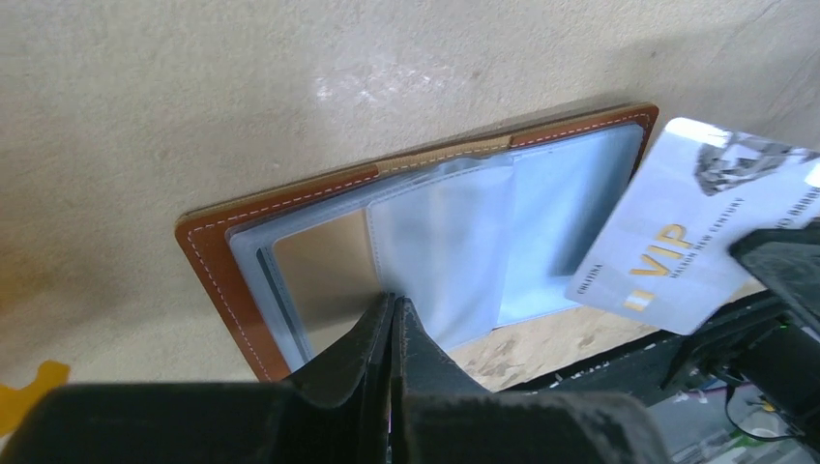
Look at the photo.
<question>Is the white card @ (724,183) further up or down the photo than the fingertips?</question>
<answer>up</answer>
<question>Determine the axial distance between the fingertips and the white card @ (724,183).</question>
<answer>~0.6 inches</answer>
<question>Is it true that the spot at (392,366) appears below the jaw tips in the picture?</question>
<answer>yes</answer>
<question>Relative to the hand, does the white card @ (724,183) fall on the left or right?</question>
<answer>right</answer>
